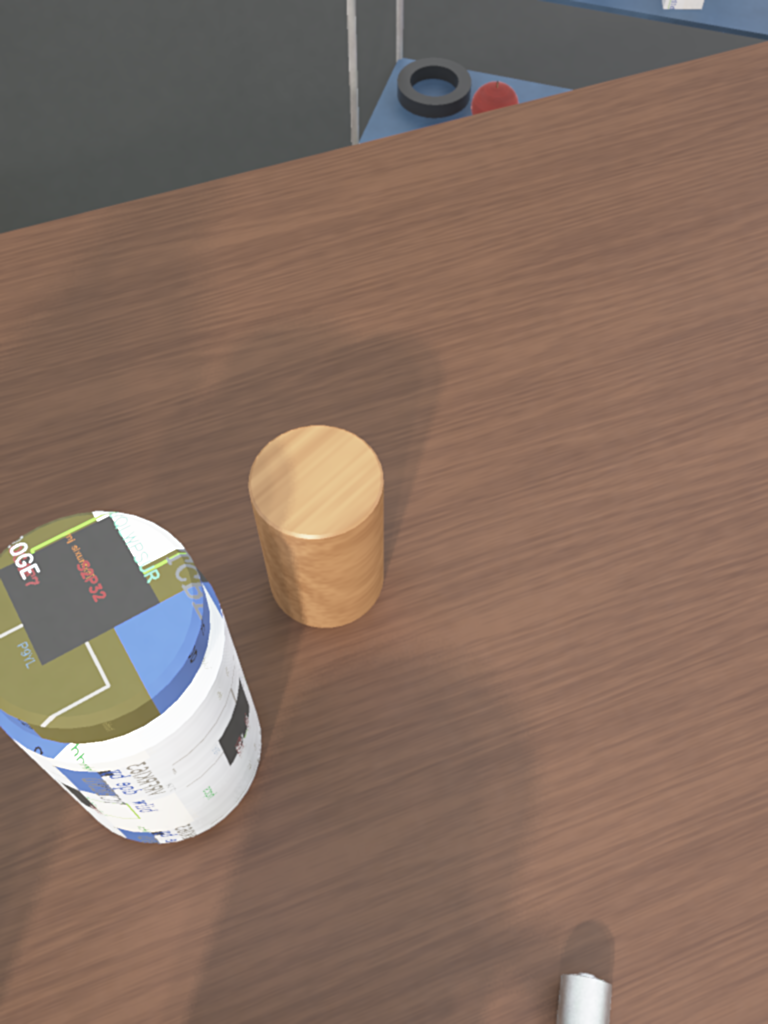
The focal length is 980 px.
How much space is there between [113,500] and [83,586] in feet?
0.481

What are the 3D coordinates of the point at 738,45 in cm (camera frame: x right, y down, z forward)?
(58.5, -77.0, 161.9)

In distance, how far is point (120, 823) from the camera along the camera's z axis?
11.09 inches

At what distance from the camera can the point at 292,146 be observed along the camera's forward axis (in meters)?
1.493

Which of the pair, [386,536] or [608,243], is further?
[608,243]

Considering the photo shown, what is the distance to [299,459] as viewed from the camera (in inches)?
11.88

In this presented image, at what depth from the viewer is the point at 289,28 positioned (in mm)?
1644

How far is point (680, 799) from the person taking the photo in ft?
1.028

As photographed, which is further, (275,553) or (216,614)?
(275,553)

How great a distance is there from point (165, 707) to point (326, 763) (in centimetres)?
10.5

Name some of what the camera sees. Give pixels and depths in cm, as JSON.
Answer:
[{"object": "jar", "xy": [124, 676], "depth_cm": 21.8}]

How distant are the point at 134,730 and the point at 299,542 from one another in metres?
0.084

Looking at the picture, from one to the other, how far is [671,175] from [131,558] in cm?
34.6

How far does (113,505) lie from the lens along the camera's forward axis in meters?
0.370

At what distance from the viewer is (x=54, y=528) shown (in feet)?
0.780

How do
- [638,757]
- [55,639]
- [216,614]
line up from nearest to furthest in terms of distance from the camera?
1. [55,639]
2. [216,614]
3. [638,757]

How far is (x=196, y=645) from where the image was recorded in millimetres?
226

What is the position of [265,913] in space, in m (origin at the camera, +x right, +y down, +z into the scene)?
(-0.036, 0.121, 0.296)
